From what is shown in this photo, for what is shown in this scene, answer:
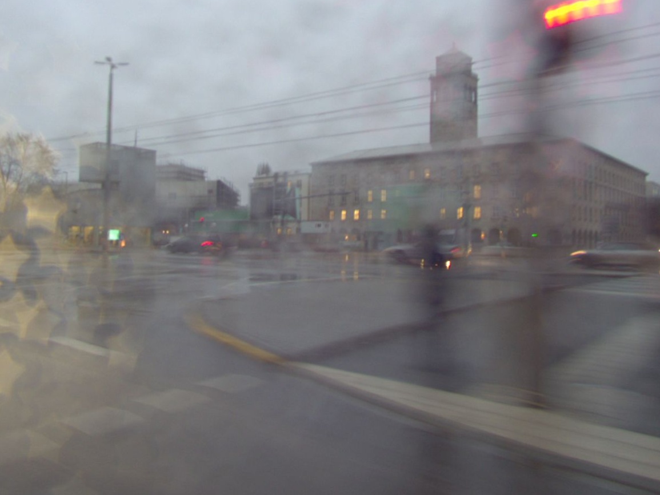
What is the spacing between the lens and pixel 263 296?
11430 millimetres

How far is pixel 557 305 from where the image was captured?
15.4 ft

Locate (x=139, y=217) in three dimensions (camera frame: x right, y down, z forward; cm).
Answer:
(-2661, -400, 7692)

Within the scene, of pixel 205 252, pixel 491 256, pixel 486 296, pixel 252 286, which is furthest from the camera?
pixel 491 256

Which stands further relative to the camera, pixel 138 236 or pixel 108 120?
pixel 108 120

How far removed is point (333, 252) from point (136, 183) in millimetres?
30521

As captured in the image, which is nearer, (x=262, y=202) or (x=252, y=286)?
(x=252, y=286)

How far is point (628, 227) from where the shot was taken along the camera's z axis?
6222mm

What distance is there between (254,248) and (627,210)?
216 ft

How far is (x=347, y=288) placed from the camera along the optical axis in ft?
43.0

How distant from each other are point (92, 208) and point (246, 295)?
220 ft

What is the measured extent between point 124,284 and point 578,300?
32.4m

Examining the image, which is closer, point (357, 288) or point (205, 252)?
point (357, 288)

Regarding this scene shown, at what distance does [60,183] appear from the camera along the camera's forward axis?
4385cm

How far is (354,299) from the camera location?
36.1 feet

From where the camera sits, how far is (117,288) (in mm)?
37796

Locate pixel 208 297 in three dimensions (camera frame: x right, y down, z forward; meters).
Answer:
(-2.62, 1.05, 12.11)

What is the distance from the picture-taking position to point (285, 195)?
5511cm

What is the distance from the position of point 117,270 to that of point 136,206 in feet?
135

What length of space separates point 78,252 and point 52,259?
5.71m

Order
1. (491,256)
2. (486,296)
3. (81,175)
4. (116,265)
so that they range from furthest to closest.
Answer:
(81,175)
(491,256)
(116,265)
(486,296)

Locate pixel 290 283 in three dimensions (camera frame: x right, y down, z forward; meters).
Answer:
(-1.14, 0.96, 16.01)

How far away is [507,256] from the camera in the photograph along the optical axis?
48.9 meters
